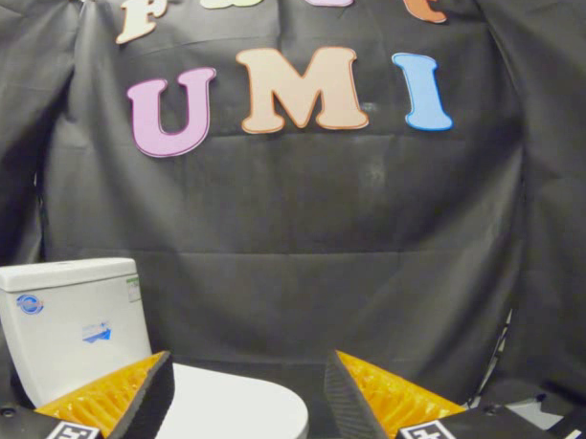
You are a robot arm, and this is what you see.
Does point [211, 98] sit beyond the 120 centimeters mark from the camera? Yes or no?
No
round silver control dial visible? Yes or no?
No
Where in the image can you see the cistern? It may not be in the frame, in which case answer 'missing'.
[69, 324]
